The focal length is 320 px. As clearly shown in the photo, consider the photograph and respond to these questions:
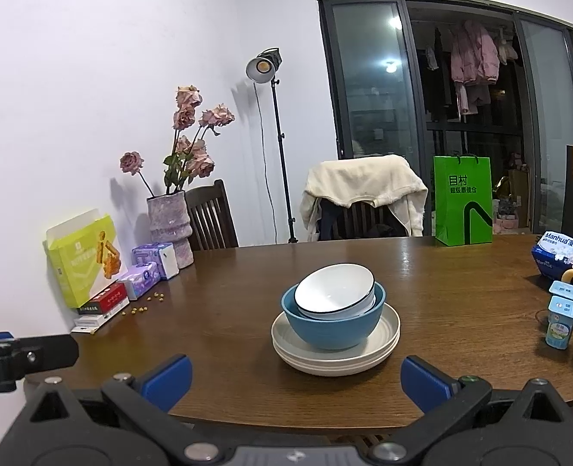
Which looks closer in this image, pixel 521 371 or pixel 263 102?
pixel 521 371

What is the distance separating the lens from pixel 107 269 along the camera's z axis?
29.20 inches

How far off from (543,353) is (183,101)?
39.23 inches

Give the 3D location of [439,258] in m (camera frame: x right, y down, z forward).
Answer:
(0.418, 0.058, 0.811)

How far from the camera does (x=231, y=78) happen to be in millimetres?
1886

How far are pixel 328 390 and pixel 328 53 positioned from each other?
228.7cm

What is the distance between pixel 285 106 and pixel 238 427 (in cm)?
205.9

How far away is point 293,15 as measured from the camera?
1945 mm

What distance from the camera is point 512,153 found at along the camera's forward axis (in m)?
3.36

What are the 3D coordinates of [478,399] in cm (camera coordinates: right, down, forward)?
(5.1, 4.2, 6.5)

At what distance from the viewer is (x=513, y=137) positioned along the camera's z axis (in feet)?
10.86

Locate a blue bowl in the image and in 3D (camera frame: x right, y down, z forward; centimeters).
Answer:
[333, 325], at (6.0, 11.9, 39.9)

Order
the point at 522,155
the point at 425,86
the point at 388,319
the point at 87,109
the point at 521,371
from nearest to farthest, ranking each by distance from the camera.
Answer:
the point at 521,371
the point at 388,319
the point at 87,109
the point at 425,86
the point at 522,155

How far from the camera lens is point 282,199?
215.8 centimetres

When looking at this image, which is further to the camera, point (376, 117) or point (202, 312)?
point (376, 117)

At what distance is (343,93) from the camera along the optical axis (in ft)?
7.12

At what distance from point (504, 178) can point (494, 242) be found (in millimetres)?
3443

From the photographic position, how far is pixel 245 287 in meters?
0.78
